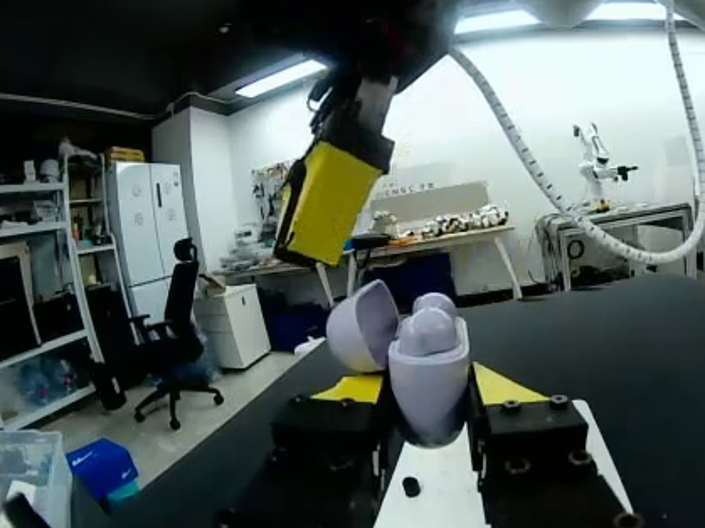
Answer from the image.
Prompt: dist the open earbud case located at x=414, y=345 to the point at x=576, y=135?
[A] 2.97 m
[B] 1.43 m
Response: A

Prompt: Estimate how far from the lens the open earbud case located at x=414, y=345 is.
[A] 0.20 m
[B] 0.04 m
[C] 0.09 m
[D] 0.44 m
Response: C

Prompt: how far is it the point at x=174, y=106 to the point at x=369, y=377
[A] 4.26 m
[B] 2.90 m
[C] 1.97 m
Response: A

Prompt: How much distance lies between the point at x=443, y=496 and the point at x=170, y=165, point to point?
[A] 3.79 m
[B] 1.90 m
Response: A

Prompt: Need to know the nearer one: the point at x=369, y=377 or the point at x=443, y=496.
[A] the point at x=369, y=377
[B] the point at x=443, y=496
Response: A

